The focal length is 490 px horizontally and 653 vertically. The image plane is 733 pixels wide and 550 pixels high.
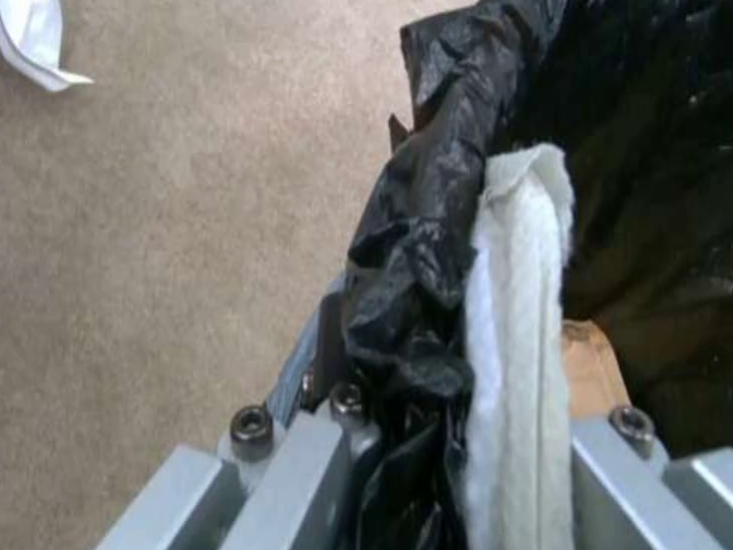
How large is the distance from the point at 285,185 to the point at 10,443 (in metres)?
0.351

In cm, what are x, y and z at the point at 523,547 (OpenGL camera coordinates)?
(2.7, -3.6, -8.5)

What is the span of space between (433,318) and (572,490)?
0.035 metres

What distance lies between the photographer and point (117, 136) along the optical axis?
542 mm

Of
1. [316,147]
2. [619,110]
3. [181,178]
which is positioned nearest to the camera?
[619,110]

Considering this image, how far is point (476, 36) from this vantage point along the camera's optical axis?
4.82 inches

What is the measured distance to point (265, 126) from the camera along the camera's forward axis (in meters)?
0.647

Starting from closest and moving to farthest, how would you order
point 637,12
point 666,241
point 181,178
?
point 637,12 < point 666,241 < point 181,178

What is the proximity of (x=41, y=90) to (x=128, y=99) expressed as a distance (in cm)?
8.6

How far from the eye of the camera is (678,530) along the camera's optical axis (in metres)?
0.069

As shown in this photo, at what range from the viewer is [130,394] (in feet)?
1.418

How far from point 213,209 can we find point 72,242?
14.4 centimetres

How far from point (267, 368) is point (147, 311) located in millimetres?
124

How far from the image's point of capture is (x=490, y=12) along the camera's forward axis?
0.127 metres

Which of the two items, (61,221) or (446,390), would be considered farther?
(61,221)

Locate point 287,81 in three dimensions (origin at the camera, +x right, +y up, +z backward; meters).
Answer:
(-0.113, 0.207, -0.704)

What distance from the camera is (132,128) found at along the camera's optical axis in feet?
1.818

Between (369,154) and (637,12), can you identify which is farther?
(369,154)

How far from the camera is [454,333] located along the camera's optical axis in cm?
10.2

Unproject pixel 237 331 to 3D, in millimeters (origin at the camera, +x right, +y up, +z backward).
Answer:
(-133, -44, -505)

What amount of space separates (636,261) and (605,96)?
0.069m

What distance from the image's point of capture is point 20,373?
402mm

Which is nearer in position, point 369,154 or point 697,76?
point 697,76
